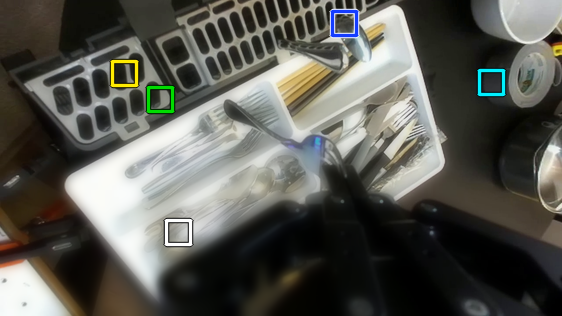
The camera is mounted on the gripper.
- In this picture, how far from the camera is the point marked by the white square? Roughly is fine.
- approximately 46 centimeters
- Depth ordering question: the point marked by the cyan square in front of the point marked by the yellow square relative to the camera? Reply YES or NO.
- NO
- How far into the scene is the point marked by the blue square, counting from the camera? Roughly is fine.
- approximately 31 centimeters
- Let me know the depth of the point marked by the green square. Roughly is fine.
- approximately 29 centimeters
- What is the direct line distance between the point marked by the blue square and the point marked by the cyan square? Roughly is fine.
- approximately 44 centimeters
